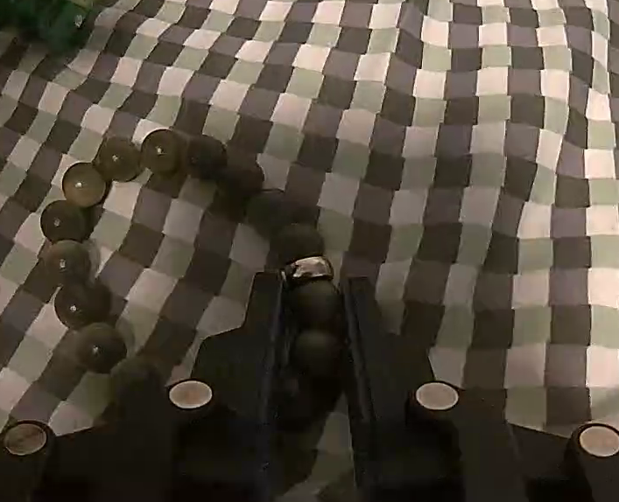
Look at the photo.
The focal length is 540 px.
Input: Quick one: pixel 15,182 or pixel 116,378, which is farther out from the camera?
1) pixel 116,378 2) pixel 15,182
Output: 2
Input: Would you say pixel 472,145 sits under 30 centimetres away from the camera?
1) No 2) Yes
Output: 2
Input: What distance is pixel 71,43 from the camera at?
1) 67.9 centimetres 2) 33.1 centimetres 3) 16.1 centimetres
Output: 3
Input: What's the distance to pixel 9,110 from the camera position?
1) 14.9 centimetres 2) 2.5 centimetres 3) 8.2 centimetres 4) 4.5 centimetres
Output: 1
Input: Report the depth value at pixel 281,107.
1) 27.3 centimetres 2) 93.2 centimetres 3) 14.8 centimetres 4) 50.5 centimetres
Output: 3
Input: Please tell me the depth of pixel 343,112 as seen from the camera.
1) 10.1 centimetres 2) 14.7 centimetres 3) 21.6 centimetres 4) 6.9 centimetres
Output: 2
